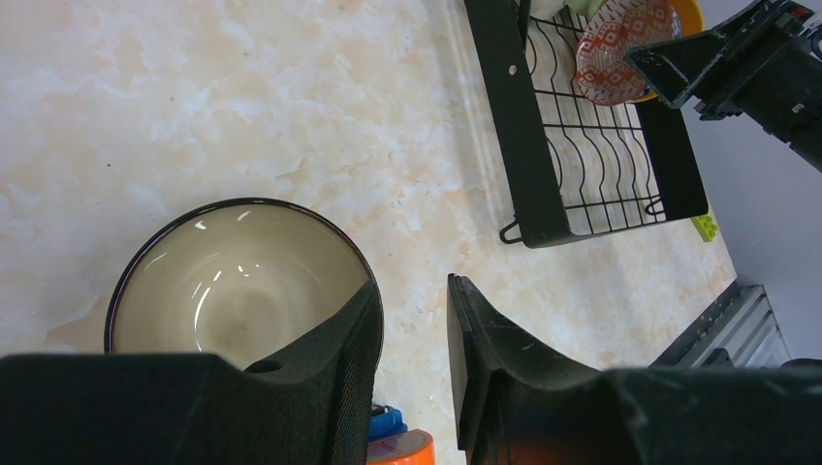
(1) Please report the left/right offset of the bowl at pixel 249,270 from the gripper. Measure in inches. Round it.
Solution: 4 inches left
(2) Please estimate how far the bowl at pixel 249,270 lies ahead of the gripper tips along its pointing axis. Measure in inches. Round it.
Solution: approximately 3 inches
